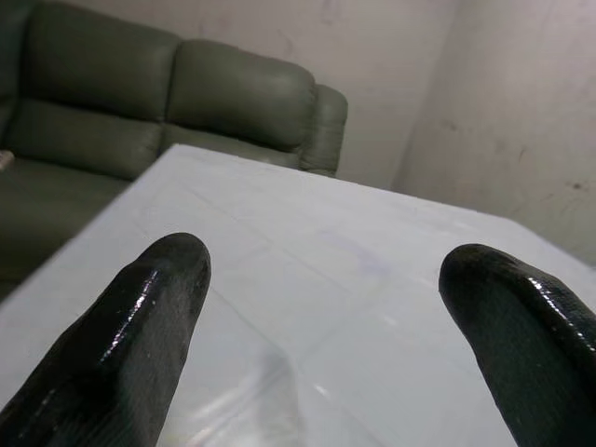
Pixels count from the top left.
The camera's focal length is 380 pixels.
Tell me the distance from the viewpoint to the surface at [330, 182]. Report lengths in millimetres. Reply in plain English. From the viewpoint of this photo, the surface at [330, 182] is 729 millimetres away.
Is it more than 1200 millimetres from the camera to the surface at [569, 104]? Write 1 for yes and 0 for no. 0
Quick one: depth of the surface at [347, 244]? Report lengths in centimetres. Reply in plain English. The z-distance from the camera to the surface at [347, 244] is 45.1 centimetres.
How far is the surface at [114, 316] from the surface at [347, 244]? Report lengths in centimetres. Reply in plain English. The estimated distance from the surface at [347, 244] to the surface at [114, 316] is 39.7 centimetres.
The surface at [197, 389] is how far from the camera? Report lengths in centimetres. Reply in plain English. The depth of the surface at [197, 389] is 19.4 centimetres.
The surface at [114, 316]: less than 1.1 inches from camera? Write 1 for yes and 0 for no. 0
